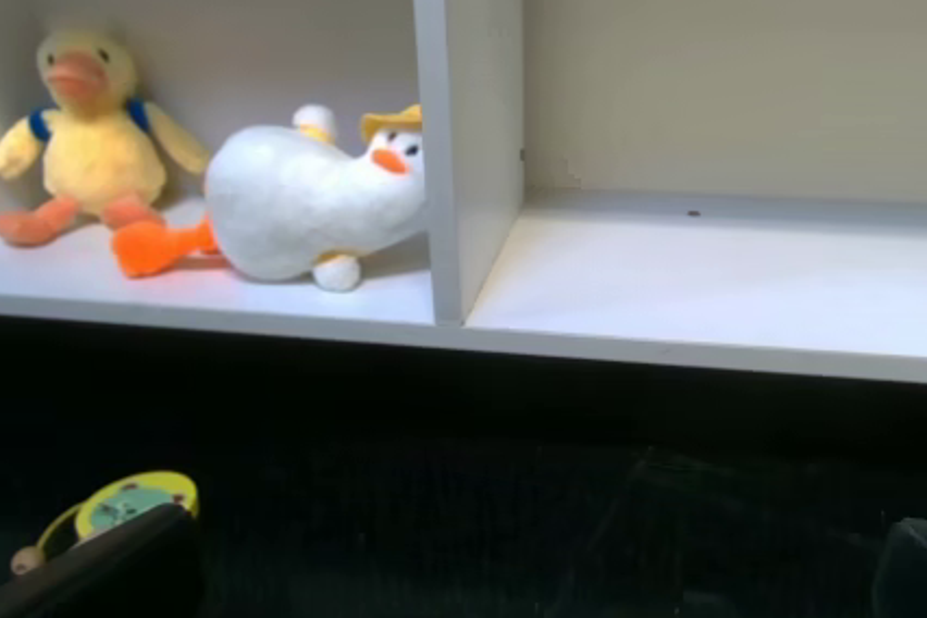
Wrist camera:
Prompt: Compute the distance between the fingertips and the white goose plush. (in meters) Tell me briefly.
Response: Roughly 0.270 metres.

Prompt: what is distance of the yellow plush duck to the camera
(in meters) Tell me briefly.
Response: The depth is 0.417 metres.

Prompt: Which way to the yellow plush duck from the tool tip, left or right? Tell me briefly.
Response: left

